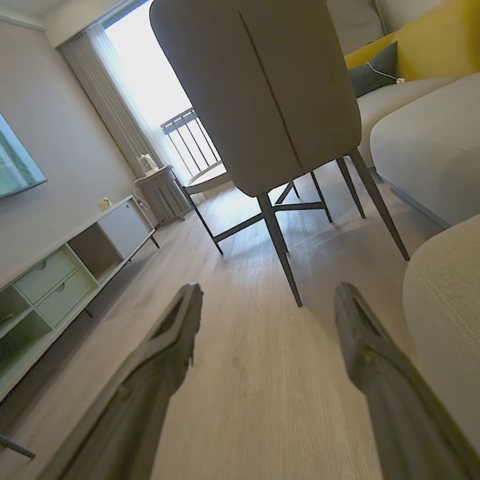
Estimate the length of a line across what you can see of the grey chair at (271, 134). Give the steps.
Actual span ≈ 41.3 cm
Edge pixels: (220, 156), (355, 98)
Apparent span = √((355 - 220)² + (156 - 98)²) = 147 px
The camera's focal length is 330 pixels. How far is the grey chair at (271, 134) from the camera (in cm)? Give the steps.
Depth = focal length · actual span / apparent span = 330 · 41.3 / 147 = 92.7 cm
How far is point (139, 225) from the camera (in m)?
2.817
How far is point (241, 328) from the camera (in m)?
1.217
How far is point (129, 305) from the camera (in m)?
2.043
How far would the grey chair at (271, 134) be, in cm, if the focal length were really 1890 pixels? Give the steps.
Depth = focal length · actual span / apparent span = 1890 · 41.3 / 147 = 531.0 cm
